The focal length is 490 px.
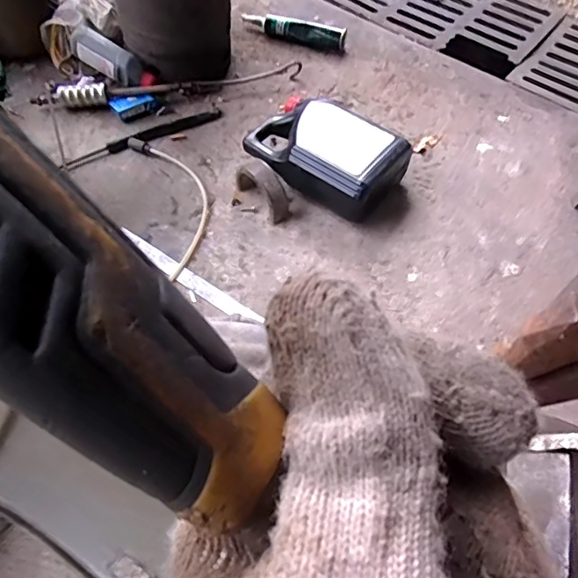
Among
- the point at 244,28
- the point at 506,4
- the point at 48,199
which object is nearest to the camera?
the point at 48,199

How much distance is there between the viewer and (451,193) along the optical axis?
3.416 ft

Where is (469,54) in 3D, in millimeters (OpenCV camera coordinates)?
(488, -636, 1334)

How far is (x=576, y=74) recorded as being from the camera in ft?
4.33

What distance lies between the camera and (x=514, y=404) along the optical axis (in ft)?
0.29

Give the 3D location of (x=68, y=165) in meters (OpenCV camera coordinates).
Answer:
(-0.469, -0.262, 1.048)

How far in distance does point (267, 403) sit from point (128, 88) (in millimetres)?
1210

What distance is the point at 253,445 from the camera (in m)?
0.08

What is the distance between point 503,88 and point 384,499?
139.8cm

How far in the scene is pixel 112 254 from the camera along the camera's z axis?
7.1 cm

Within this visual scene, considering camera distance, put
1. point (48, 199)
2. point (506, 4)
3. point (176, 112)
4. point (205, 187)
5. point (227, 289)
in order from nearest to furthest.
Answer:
point (48, 199) < point (227, 289) < point (205, 187) < point (176, 112) < point (506, 4)

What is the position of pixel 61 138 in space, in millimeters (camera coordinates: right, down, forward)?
(-500, -330, 1081)

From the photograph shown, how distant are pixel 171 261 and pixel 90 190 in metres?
0.25

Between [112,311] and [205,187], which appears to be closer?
[112,311]

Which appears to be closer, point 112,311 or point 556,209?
point 112,311

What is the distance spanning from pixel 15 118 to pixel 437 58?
1.05 meters

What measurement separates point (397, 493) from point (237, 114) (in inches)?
46.79

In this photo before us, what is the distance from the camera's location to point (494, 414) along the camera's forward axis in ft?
0.30

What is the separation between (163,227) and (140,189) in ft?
0.38

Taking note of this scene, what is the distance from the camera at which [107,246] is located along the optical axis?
0.232 feet

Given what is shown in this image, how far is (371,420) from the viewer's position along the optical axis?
7.8 cm

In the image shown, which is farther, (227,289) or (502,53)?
(502,53)

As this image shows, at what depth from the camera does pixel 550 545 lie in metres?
0.15
